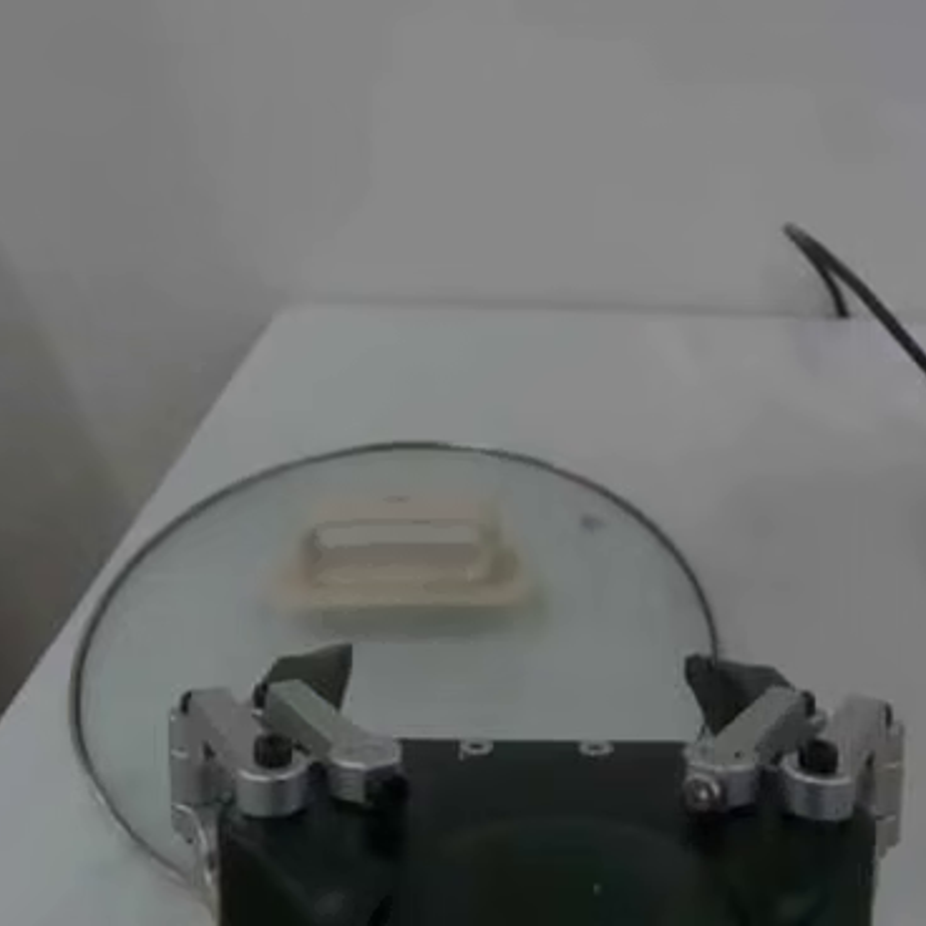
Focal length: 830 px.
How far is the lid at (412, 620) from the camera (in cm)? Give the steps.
Real size ≈ 28.1 cm
Opposite edges: (72, 709), (678, 551)
Size in pixels = √((678 - 72)² + (709 - 551)²) = 626 px
Depth = focal length · real size / size in pixels = 830 · 28.1 / 626 = 37.3 cm
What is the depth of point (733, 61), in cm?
55.3
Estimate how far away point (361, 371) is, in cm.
57.2
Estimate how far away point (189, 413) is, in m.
0.724
